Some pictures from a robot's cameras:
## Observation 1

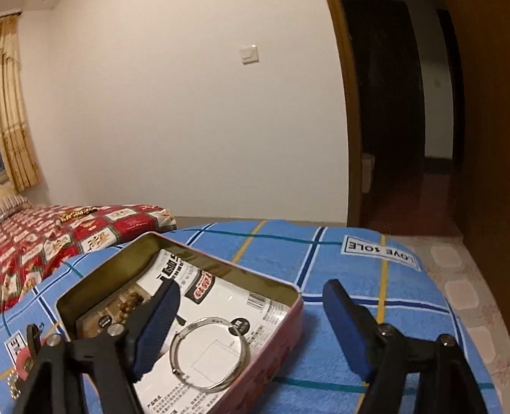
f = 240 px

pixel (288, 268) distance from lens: 23 centimeters
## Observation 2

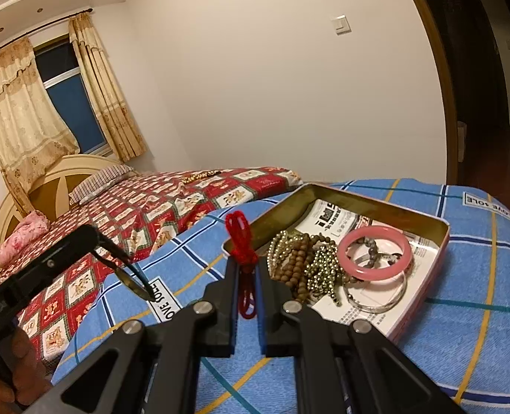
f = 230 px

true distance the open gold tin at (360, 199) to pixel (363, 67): 107 centimeters
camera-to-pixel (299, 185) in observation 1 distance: 126 centimeters
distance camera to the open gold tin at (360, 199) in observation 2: 24 centimeters
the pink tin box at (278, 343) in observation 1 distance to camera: 13 centimeters
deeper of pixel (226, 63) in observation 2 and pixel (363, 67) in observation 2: pixel (226, 63) in observation 2
